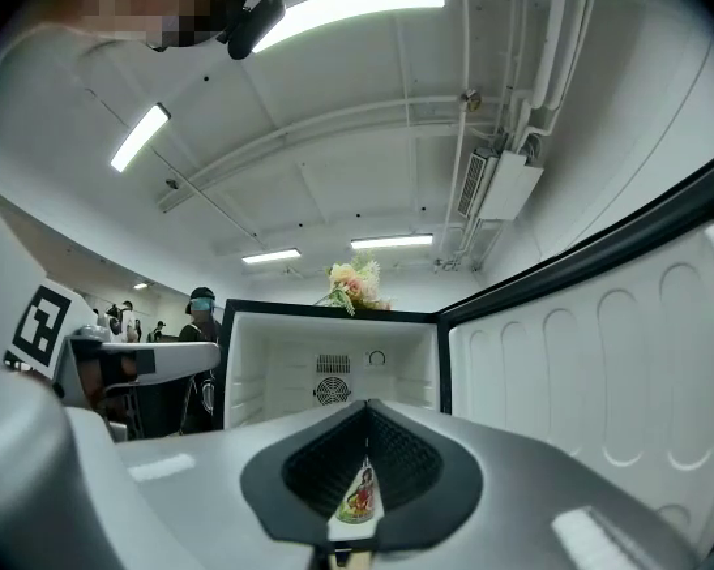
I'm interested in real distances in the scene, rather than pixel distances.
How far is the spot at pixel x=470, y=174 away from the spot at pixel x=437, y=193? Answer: 0.77 m.
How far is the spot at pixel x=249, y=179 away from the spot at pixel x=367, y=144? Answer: 1.64 m.
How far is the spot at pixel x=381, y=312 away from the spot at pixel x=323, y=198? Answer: 2.86 m.
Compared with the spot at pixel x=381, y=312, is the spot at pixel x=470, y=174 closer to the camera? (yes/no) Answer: No.
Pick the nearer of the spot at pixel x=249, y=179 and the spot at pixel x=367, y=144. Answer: The spot at pixel x=367, y=144.
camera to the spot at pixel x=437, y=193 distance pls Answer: 2.61 m.
